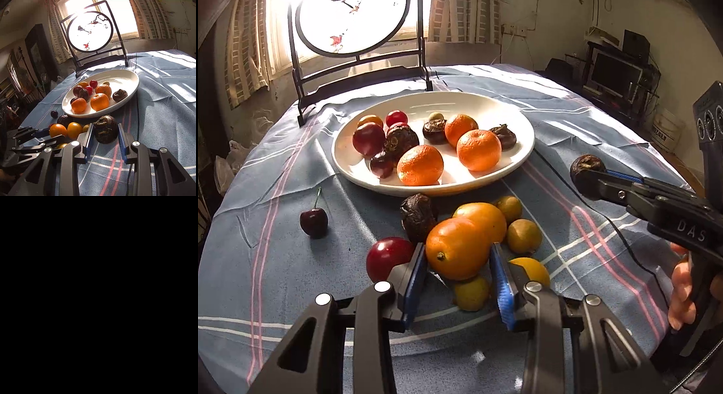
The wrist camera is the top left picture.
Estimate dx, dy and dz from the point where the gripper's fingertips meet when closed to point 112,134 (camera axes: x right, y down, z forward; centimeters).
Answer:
(0.5, 0.2, -2.0)

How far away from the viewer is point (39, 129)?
27.5cm

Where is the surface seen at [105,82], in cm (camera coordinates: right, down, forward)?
(2.5, -5.2, 30.9)

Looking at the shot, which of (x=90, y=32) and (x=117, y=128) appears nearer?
(x=117, y=128)

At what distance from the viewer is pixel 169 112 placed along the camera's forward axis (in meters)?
0.146

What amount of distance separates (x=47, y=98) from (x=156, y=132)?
52.7 cm

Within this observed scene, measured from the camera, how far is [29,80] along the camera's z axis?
6.263 feet

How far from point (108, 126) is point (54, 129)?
0.117m

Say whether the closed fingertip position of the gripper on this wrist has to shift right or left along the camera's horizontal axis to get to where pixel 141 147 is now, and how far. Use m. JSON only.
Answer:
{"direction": "right", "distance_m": 0.025}

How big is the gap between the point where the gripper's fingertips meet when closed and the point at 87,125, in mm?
69

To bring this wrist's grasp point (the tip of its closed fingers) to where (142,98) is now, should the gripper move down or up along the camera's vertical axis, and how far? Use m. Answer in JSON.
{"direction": "up", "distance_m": 0.043}

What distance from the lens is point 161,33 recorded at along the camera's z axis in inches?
25.57

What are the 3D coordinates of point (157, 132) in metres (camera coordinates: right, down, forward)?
(0.097, 0.056, 0.122)

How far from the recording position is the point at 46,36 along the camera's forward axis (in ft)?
4.184

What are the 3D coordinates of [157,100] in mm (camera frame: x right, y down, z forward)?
(140, 4, 187)

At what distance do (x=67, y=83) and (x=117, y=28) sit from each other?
17.94 inches

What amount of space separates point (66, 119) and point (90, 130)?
0.418 ft

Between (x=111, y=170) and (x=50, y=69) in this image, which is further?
(x=50, y=69)

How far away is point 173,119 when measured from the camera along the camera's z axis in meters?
0.131

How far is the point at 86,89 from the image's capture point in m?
0.303

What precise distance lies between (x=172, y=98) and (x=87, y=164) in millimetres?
215

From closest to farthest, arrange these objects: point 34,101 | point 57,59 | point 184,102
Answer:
1. point 184,102
2. point 57,59
3. point 34,101

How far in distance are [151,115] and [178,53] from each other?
62.2 centimetres

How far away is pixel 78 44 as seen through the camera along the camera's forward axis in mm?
535

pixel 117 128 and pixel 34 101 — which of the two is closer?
pixel 117 128

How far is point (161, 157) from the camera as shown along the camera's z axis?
50mm

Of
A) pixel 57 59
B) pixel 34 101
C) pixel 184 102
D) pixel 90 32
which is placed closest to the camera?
pixel 184 102
